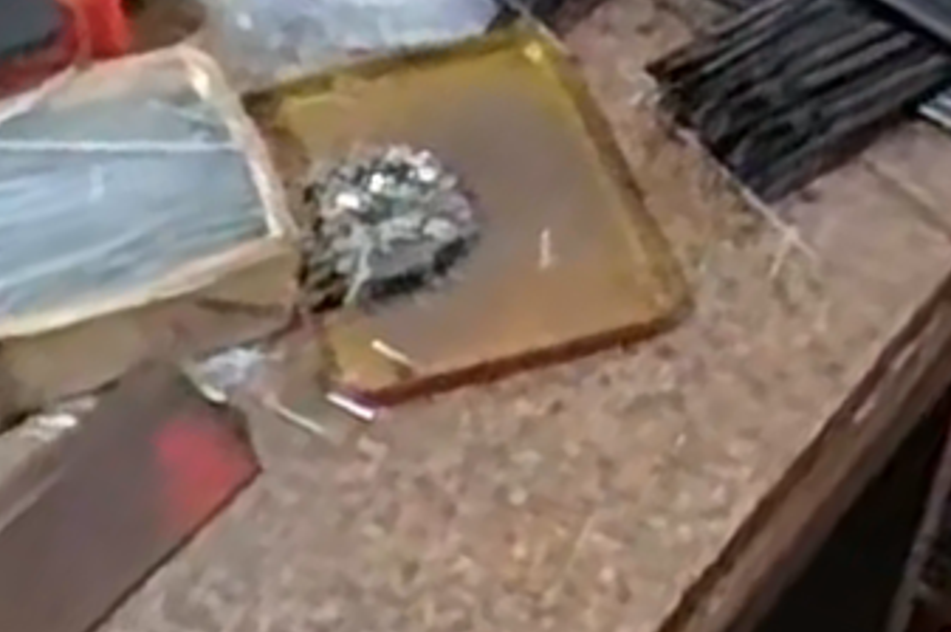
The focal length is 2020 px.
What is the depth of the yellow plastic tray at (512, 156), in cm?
58.4
